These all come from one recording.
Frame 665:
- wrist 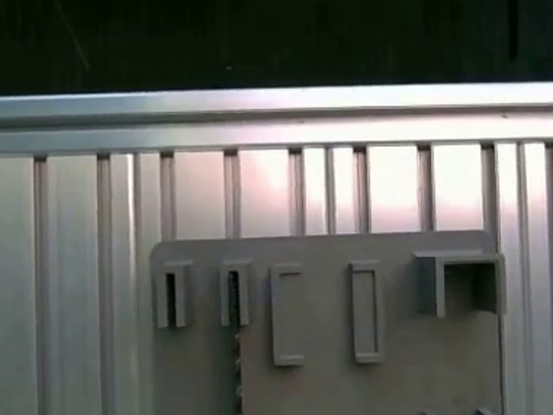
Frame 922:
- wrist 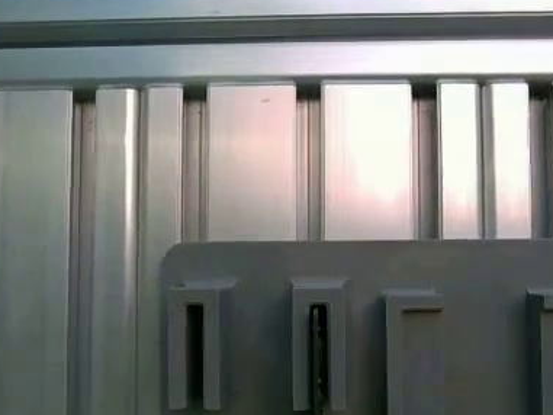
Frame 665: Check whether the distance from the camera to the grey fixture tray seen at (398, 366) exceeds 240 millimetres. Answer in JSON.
{"value": true}
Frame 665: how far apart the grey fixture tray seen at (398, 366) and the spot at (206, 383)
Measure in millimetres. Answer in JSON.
{"value_mm": 115}
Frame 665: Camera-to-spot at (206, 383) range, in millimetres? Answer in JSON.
{"value_mm": 340}
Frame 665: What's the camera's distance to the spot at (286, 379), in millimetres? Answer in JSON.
{"value_mm": 339}
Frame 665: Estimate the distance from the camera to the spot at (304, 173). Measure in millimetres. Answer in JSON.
{"value_mm": 358}
